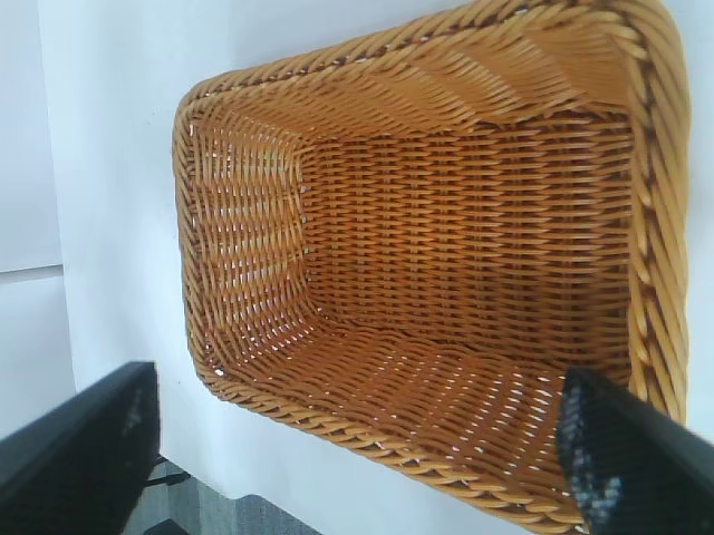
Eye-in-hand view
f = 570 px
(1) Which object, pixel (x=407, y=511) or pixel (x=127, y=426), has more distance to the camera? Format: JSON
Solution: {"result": "pixel (x=407, y=511)"}
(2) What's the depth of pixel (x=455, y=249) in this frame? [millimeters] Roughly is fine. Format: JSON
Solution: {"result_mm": 317}
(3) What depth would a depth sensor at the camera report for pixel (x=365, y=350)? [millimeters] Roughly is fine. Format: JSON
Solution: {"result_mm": 349}
